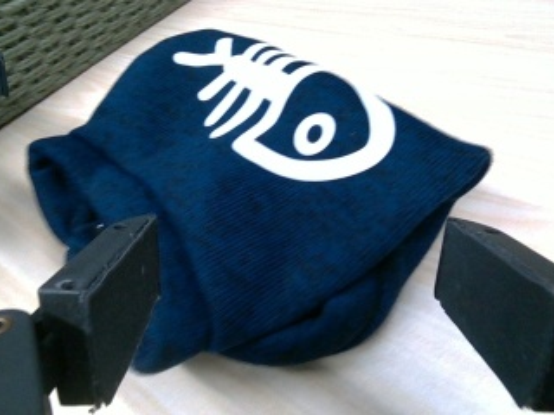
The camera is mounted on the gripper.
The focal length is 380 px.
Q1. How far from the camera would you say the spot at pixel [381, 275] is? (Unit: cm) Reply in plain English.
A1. Looking through the camera, the spot at pixel [381, 275] is about 15 cm away.

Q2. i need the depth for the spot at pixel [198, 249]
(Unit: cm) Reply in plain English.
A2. Seen from the camera, the spot at pixel [198, 249] lies at a depth of 15 cm.

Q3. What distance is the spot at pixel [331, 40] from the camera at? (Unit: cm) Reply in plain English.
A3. Along the camera's viewing axis, the spot at pixel [331, 40] is 32 cm out.

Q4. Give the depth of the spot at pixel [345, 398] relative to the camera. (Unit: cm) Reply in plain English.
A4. From where the picture was taken, the spot at pixel [345, 398] is about 15 cm away.

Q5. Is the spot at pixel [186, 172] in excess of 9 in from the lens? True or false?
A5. False

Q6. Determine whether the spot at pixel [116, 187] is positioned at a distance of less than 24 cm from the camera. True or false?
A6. True

